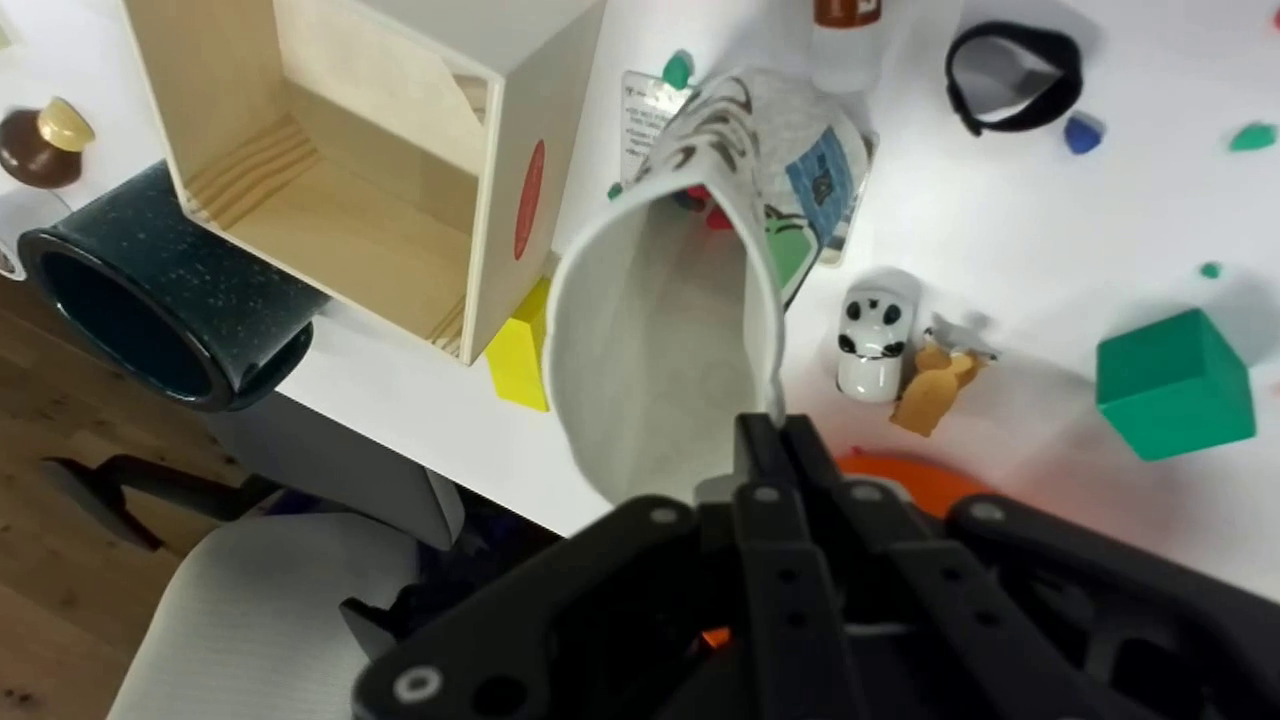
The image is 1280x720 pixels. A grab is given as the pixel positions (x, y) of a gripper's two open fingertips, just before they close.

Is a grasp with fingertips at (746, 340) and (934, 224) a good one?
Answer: No

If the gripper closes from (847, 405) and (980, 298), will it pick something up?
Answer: Yes

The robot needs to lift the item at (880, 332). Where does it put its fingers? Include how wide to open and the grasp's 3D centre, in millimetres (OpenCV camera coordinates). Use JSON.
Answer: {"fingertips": [[813, 395], [1006, 291]], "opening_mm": 90, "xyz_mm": [92, -6, 269]}

